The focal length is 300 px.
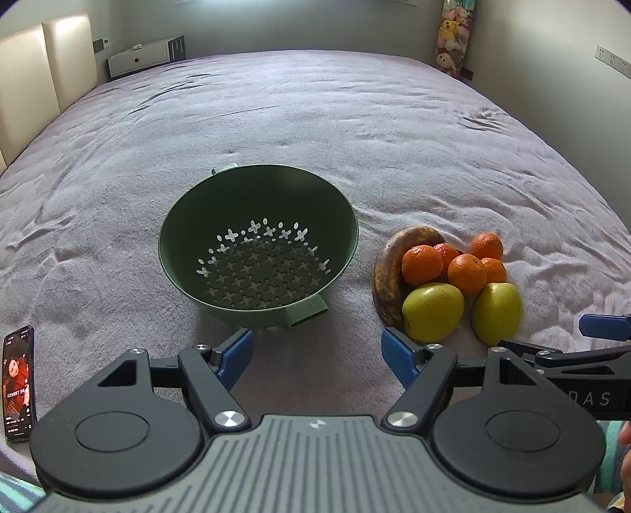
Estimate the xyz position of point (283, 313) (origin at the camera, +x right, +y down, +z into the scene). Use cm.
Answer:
(-2.5, 3.7, 21.7)

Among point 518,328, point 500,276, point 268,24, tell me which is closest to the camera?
point 518,328

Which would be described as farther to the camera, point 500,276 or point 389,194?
point 389,194

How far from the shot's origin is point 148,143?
1.781 ft

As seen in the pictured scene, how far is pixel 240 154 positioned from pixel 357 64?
0.880 m

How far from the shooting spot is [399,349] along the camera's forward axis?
0.380 ft

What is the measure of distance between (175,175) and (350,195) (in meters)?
0.303

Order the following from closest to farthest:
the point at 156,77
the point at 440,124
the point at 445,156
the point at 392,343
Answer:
the point at 392,343 < the point at 445,156 < the point at 440,124 < the point at 156,77

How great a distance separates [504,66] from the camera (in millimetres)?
1431

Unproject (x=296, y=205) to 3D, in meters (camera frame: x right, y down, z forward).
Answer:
(-0.025, -0.070, 0.344)

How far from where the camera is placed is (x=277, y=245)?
1.169 ft

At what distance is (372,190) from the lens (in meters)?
0.436

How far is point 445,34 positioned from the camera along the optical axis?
164.7 centimetres

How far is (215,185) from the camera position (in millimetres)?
314

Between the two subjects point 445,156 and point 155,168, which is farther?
point 445,156

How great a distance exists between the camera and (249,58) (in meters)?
1.112

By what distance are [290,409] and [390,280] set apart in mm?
163

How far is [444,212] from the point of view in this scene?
0.413 meters

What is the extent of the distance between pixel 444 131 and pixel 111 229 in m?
0.721

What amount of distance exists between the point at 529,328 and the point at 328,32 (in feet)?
7.441

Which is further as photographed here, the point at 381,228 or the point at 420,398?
the point at 381,228

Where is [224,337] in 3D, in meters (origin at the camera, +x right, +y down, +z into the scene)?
(-0.091, 0.073, 0.275)

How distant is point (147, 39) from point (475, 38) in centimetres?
252.1
